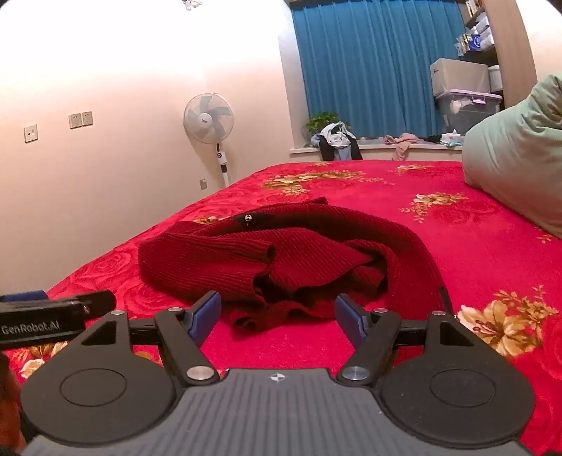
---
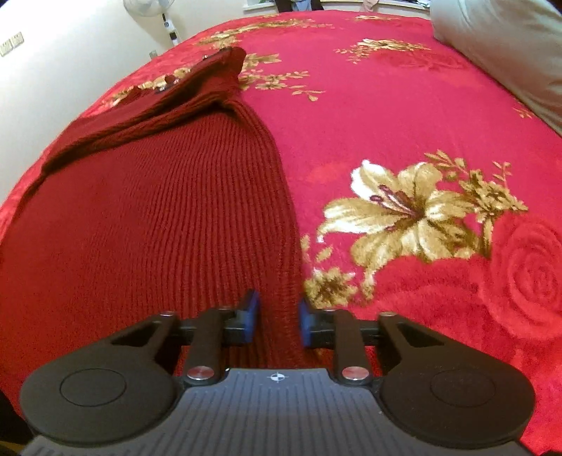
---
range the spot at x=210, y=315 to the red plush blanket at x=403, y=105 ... 0.4 m
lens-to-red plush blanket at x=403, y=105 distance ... 0.3 m
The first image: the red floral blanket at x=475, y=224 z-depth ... 0.5 m
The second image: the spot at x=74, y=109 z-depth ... 1.2 m
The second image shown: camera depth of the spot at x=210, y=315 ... 0.1 m
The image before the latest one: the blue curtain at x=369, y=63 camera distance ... 2.1 m
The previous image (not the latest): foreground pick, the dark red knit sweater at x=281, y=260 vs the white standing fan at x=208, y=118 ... the dark red knit sweater
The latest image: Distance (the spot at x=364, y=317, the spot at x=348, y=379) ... 0.1 m
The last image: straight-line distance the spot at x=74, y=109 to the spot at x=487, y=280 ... 2.0 m
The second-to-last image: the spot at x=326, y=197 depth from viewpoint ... 0.9 m
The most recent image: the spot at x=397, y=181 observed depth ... 0.2 m
